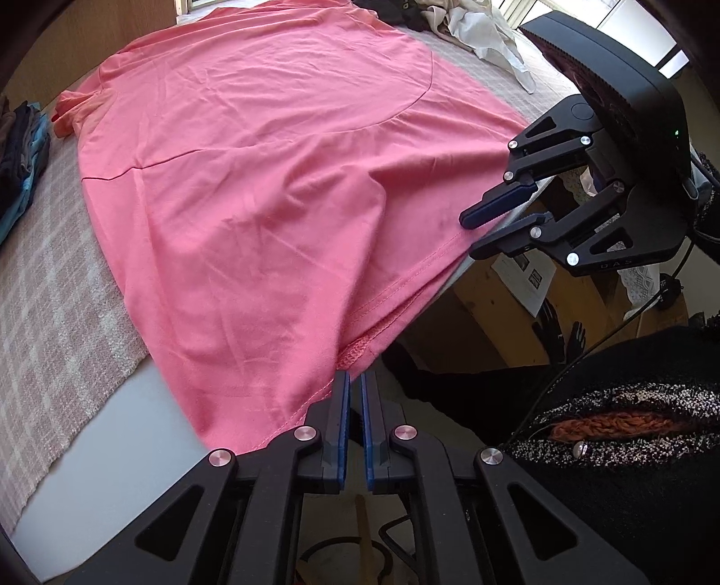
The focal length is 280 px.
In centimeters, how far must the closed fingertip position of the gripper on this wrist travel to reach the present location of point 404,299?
5.1

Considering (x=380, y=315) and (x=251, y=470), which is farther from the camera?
(x=380, y=315)

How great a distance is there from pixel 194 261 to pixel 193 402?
7.5 centimetres

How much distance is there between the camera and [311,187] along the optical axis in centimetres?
15.7

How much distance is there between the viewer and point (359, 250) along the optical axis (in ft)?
0.49

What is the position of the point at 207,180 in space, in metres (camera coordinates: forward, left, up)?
(0.144, 0.093, 0.079)

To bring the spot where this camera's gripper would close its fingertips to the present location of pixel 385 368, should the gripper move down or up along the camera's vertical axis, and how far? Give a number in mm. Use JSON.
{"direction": "down", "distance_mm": 224}

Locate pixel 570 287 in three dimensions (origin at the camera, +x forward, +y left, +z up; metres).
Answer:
(0.826, -0.830, 0.070)

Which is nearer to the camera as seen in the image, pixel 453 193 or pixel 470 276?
pixel 453 193

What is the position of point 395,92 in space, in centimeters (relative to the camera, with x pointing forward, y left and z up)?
(20.7, -3.9, 20.8)

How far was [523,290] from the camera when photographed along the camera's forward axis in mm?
754

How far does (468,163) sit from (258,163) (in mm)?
163

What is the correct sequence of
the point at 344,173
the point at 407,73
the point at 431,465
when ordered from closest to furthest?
1. the point at 431,465
2. the point at 344,173
3. the point at 407,73

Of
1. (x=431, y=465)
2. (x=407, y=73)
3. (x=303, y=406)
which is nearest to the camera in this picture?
(x=431, y=465)

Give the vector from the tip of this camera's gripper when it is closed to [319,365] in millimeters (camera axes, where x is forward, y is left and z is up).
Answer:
(0, 17, 6)

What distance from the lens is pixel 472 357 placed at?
0.79 metres

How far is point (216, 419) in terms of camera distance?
11.8 cm

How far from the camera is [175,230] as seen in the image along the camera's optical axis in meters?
0.13

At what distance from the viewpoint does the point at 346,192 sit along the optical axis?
0.16 metres

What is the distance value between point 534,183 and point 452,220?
0.07 meters

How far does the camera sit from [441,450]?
6.8cm

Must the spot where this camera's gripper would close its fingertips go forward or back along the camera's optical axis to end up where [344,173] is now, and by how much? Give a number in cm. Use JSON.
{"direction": "forward", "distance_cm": 3.3}

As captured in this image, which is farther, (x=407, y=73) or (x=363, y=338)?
(x=407, y=73)

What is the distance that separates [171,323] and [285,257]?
0.07 meters

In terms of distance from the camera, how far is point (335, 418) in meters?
0.09

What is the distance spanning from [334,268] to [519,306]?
2.613 feet

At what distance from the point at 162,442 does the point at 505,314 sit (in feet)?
2.72
